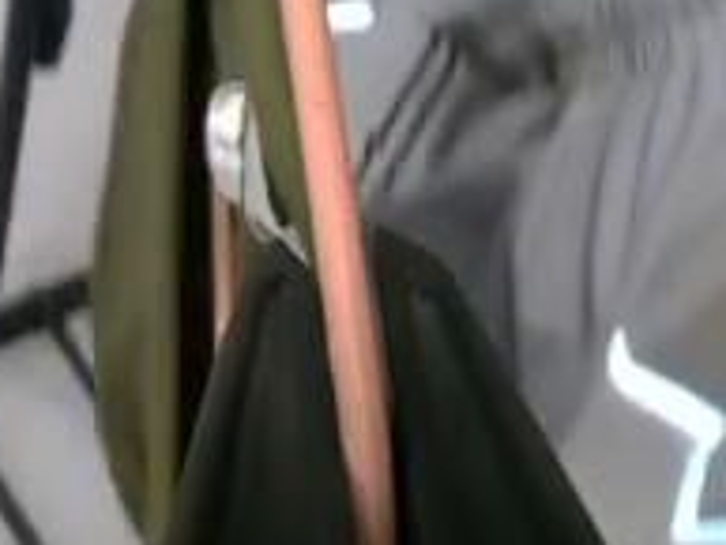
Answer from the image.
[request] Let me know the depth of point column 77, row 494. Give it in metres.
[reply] around 1.21 meters
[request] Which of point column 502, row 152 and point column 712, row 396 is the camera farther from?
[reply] point column 712, row 396
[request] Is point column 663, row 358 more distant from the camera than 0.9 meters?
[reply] yes
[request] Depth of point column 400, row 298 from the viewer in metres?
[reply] around 0.12 meters
